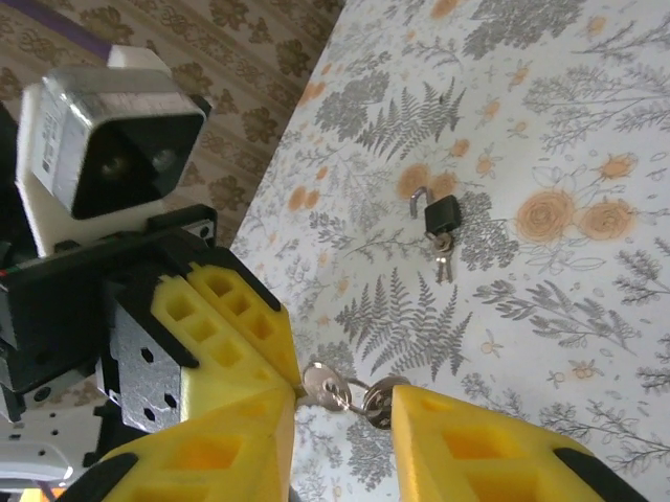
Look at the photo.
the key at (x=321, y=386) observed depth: 5.4 inches
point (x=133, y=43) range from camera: 24.7 inches
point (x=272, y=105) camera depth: 30.2 inches
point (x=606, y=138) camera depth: 11.1 inches
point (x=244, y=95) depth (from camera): 29.0 inches
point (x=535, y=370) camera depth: 10.4 inches
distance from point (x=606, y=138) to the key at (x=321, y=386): 10.6 inches
